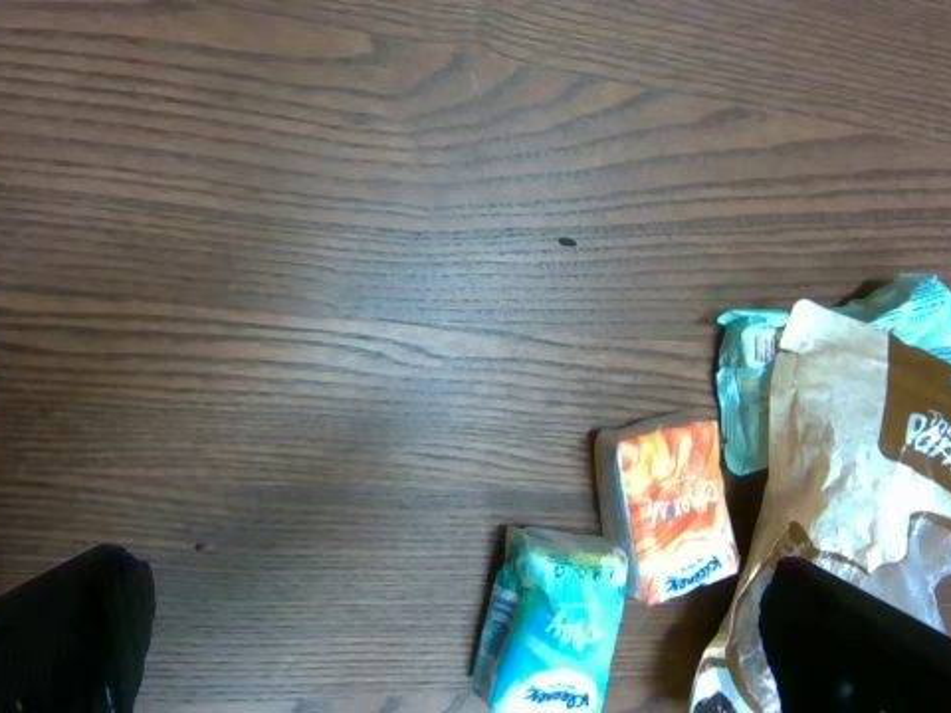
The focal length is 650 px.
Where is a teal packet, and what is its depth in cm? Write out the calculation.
Pixel: (557, 597)
Edges: (487, 611), (615, 639)
Apparent span = √((615 - 487)² + (639 - 611)²) = 131 px
Real span ≈ 5.4 cm
Depth = focal length × real span / apparent span = 650 × 5.4 / 131 = 26.8 cm
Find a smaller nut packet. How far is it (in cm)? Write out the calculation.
Pixel: (658, 474)
Edges: (651, 420), (678, 595)
Apparent span = √((678 - 651)² + (595 - 420)²) = 177 px
Real span ≈ 7.7 cm
Depth = focal length × real span / apparent span = 650 × 7.7 / 177 = 28.3 cm
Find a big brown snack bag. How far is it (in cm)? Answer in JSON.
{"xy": [928, 482], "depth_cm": 25.7}
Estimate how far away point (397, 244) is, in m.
0.276
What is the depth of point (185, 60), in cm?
25.5
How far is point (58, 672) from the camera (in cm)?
7.9
